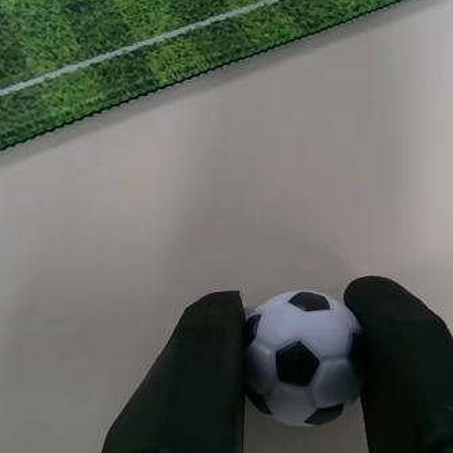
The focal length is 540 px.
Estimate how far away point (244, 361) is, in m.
0.084
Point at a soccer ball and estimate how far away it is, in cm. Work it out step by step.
Position in the image: (303, 340)
Endpoints: (301, 291), (305, 425)
Size in the image = √((305 − 301)² + (425 − 291)²) = 134 px
Actual size ≈ 2.1 cm
Distance from the camera = focal length × actual size / size in the image = 540 × 2.1 / 134 = 8.5 cm
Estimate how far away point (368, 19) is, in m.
0.138
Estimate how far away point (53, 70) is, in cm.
12.1
